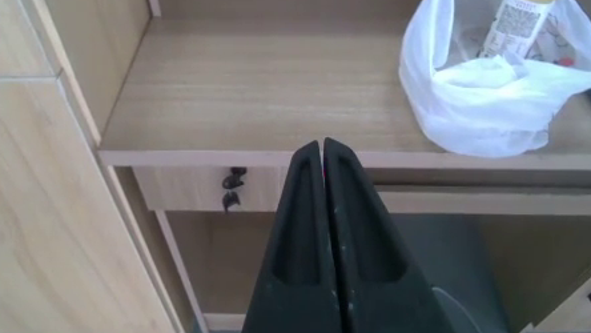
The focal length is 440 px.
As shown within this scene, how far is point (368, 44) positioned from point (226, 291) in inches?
22.91

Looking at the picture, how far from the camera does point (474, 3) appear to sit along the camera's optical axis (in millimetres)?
609

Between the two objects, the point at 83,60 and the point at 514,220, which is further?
the point at 514,220

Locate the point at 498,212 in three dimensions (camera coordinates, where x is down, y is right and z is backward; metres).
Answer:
(0.064, 0.279, -0.610)

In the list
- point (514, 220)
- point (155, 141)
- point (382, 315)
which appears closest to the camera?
point (382, 315)

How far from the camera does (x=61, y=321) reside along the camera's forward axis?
80.7 centimetres

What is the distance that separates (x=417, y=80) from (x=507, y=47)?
6.62 inches

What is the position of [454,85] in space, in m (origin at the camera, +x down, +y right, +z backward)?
(-0.081, 0.161, -0.451)

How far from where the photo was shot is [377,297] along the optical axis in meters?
0.071

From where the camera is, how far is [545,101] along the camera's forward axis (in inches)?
18.49

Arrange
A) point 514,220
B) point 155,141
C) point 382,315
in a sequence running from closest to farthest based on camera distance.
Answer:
point 382,315, point 155,141, point 514,220

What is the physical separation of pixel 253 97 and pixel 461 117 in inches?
9.72

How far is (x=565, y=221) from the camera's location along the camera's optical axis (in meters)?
0.808

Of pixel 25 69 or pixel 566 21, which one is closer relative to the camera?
pixel 25 69

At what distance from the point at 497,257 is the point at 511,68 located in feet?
2.319

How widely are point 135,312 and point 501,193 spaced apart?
644mm

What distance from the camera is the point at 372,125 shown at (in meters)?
0.532

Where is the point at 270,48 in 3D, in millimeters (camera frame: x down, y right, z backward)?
(-167, -36, -622)

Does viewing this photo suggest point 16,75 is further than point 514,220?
No

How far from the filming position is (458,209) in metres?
0.605

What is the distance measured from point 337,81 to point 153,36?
27.9cm

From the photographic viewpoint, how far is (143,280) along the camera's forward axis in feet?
2.289

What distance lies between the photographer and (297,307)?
0.071 m
